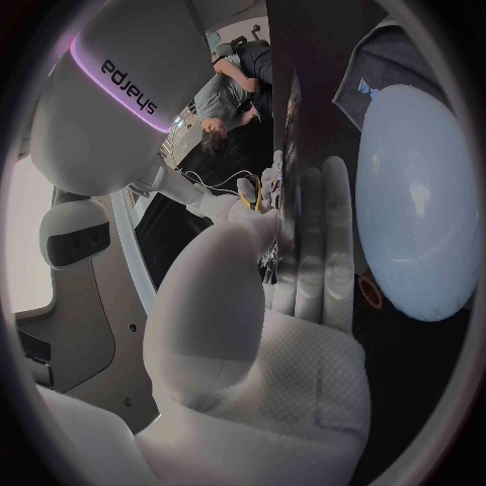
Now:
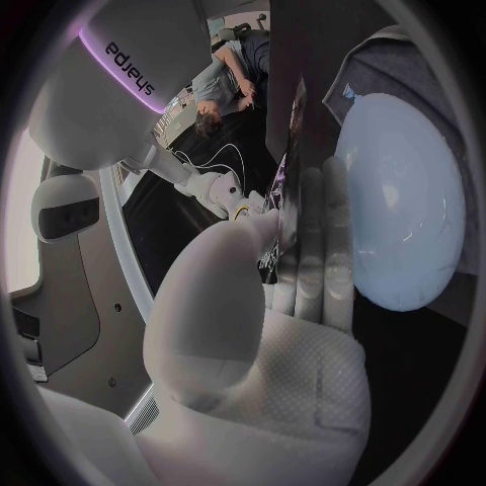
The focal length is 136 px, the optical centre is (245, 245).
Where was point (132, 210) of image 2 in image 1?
[144, 232]
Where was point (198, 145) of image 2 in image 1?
[206, 162]
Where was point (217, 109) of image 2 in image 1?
[222, 126]
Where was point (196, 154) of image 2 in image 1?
[204, 172]
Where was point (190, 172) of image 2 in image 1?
[202, 193]
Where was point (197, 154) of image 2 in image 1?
[205, 172]
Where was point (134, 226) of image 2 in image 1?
[147, 247]
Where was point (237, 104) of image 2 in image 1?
[241, 118]
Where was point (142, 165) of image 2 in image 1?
[151, 187]
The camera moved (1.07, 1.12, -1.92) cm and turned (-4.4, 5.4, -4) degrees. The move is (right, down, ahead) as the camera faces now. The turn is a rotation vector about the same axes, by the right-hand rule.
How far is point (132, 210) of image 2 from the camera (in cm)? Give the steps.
In image 1: (144, 232)
Lens distortion: too large to triangulate
Estimated depth ≈ 150.1 cm
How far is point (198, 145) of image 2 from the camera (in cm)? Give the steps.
In image 1: (206, 162)
Lens distortion: too large to triangulate
Estimated depth ≈ 135.1 cm
